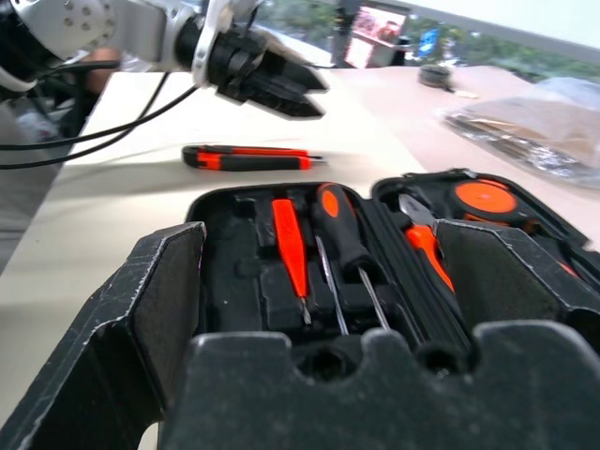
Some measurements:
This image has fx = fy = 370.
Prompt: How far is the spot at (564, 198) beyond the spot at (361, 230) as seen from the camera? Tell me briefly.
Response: About 8.7 cm further away.

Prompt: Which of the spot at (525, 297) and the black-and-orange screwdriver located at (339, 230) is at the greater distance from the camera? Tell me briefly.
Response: the black-and-orange screwdriver located at (339, 230)

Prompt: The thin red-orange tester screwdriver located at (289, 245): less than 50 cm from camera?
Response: Yes

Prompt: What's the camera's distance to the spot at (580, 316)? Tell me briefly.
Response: Maybe 5.7 cm.

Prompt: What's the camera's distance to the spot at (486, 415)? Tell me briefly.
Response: Approximately 4.0 cm.

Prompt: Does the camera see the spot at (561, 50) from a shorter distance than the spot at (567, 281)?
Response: No

